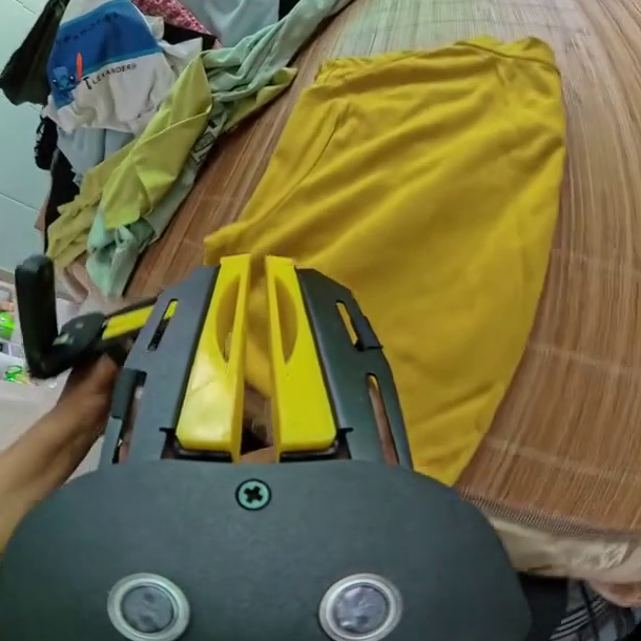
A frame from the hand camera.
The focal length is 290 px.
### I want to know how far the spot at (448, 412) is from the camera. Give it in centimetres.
Roughly 21.2 cm.

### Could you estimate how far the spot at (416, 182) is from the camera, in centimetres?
Roughly 25.2 cm from the viewpoint.

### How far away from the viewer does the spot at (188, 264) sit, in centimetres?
It's roughly 39.2 cm from the lens.

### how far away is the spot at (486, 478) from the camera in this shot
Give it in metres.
It's 0.205 m away.

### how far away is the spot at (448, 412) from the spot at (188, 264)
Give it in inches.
~14.6 in

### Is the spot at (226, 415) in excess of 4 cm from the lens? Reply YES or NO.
YES

